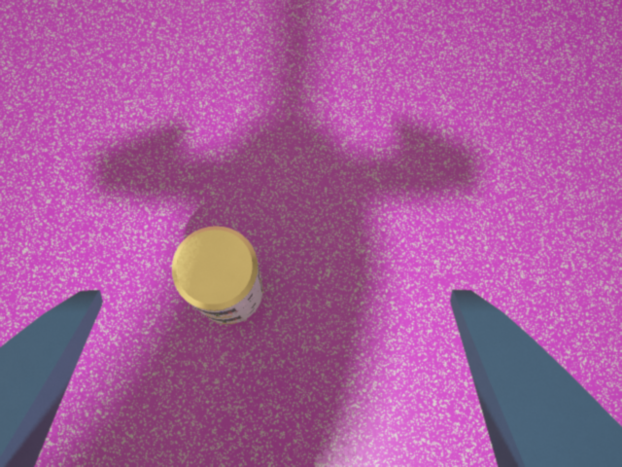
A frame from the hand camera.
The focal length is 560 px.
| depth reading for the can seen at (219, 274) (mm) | 425 |
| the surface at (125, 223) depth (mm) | 556 |
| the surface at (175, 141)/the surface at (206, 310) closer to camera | surface at (206, 310) |
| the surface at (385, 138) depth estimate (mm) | 593 |
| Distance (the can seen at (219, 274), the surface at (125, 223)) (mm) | 179 |
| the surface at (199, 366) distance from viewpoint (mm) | 525 |
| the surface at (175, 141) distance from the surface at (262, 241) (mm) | 142 |
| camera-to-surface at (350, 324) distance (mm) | 542 |
